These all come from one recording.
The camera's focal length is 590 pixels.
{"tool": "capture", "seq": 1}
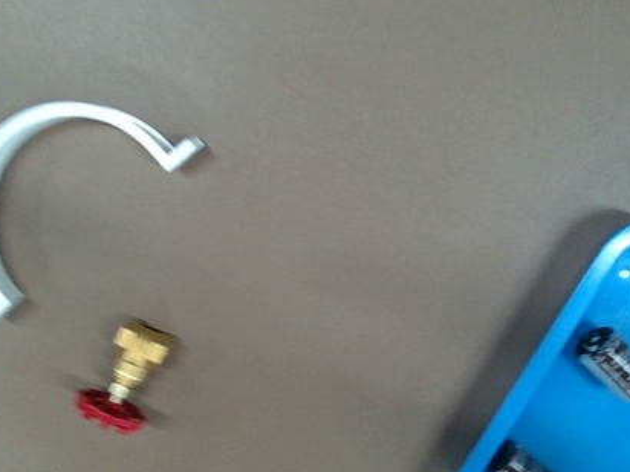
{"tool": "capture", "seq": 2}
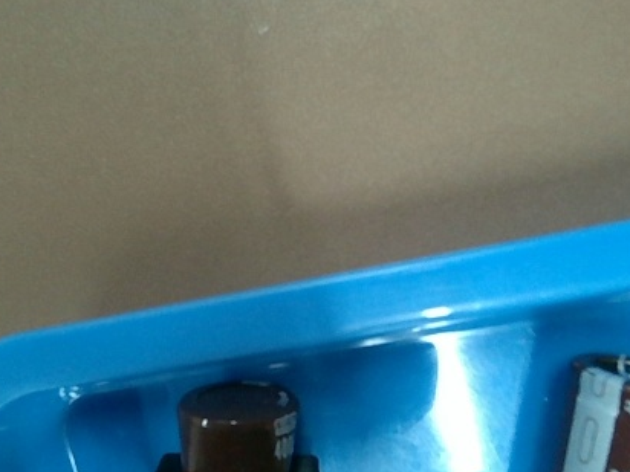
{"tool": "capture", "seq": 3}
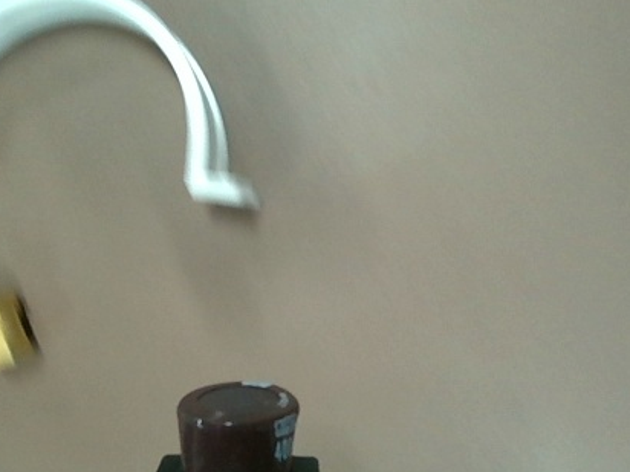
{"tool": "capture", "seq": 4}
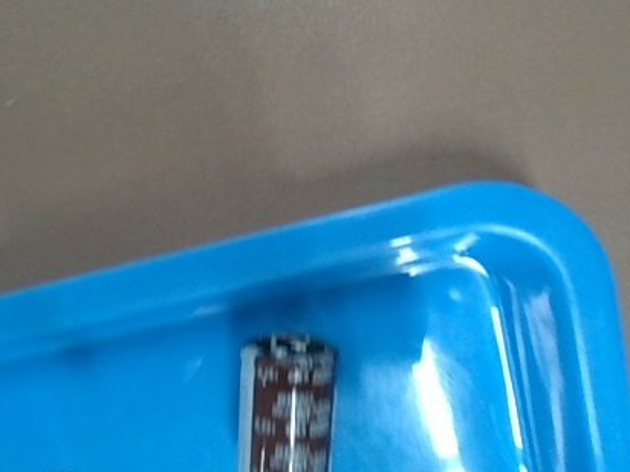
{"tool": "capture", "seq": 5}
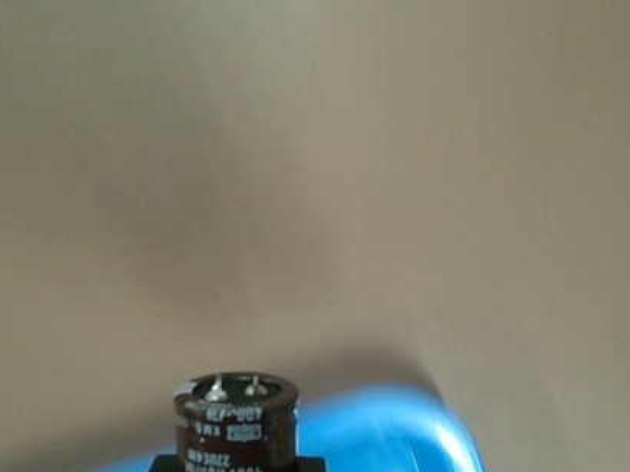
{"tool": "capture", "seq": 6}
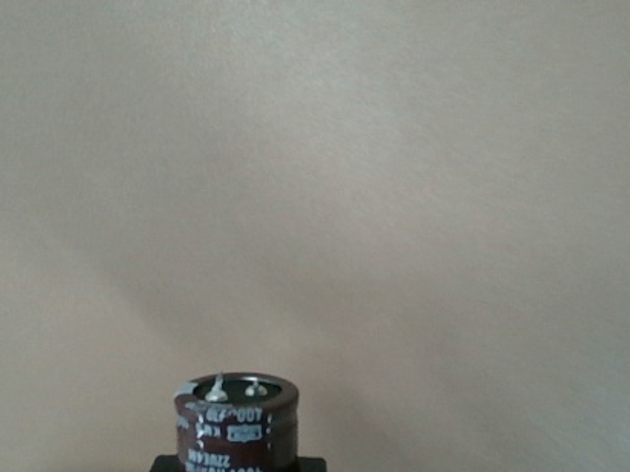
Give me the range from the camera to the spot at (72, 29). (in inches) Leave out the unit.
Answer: 9.2
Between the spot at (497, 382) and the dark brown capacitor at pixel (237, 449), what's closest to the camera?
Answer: dark brown capacitor at pixel (237, 449)
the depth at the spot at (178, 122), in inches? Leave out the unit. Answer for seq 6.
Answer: 9.0
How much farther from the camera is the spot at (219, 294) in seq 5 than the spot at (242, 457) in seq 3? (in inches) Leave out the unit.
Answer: 5.1
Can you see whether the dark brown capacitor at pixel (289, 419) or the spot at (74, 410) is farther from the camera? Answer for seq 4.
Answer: spot at (74, 410)
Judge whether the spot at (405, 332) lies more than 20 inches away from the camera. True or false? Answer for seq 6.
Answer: false
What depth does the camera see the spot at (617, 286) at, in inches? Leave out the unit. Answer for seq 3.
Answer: 10.4
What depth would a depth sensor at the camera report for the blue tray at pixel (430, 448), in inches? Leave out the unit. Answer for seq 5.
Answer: 9.3
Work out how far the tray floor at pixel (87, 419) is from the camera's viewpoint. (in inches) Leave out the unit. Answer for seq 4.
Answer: 7.8
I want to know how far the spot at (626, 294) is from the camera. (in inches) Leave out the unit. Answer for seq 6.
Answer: 8.1
